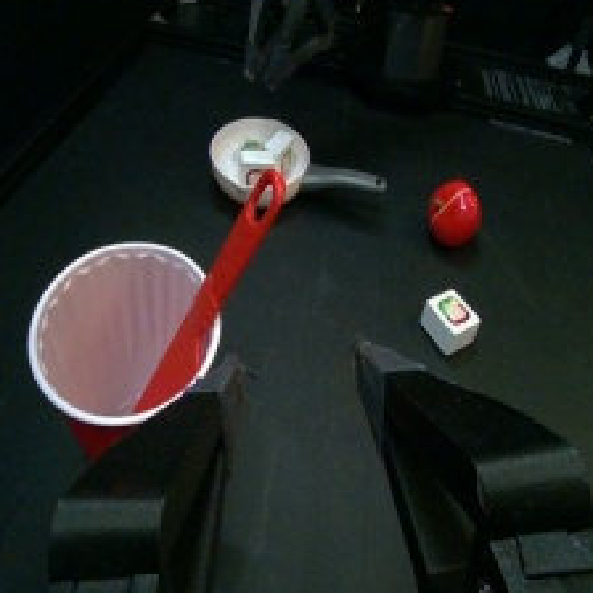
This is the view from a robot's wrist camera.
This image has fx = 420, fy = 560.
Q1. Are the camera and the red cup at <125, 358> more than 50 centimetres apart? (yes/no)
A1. no

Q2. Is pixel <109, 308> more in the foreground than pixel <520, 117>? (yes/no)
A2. yes

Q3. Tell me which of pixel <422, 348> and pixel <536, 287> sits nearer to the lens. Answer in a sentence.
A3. Of pixel <422, 348> and pixel <536, 287>, the camera is closer to pixel <422, 348>.

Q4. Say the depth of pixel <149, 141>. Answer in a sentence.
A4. From the viewpoint of this photo, pixel <149, 141> is 54.0 centimetres away.

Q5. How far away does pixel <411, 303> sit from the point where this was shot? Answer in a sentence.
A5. Relative to the camera, pixel <411, 303> sits at a depth of 42.6 centimetres.

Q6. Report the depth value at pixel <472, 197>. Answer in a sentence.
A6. Pixel <472, 197> sits 44.8 centimetres from the camera.

